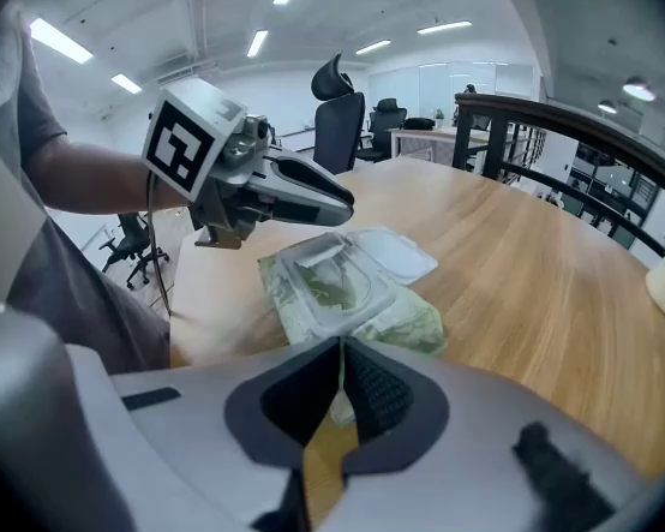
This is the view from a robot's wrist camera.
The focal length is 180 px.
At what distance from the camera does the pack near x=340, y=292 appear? 13 centimetres, roughly.
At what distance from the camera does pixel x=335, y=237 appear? 19 centimetres, roughly.
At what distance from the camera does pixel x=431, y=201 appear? 34 centimetres, roughly.
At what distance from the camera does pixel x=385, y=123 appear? 193 centimetres, roughly.
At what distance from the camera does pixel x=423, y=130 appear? 137 centimetres, roughly.
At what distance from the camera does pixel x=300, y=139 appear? 449 centimetres, roughly.
